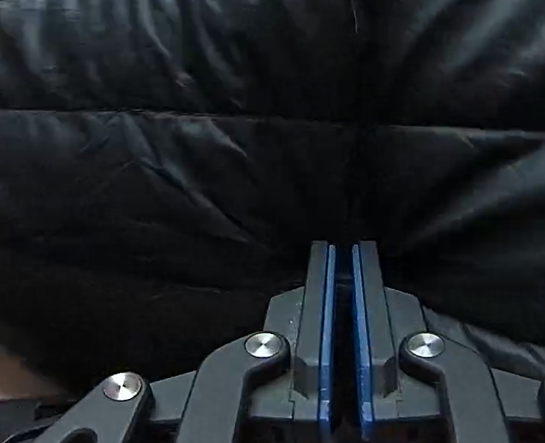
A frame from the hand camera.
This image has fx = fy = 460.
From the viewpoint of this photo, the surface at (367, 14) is 103 millimetres away.
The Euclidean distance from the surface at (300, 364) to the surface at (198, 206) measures 58 millimetres.
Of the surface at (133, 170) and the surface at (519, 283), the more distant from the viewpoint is the surface at (133, 170).
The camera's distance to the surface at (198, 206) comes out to 122 millimetres.
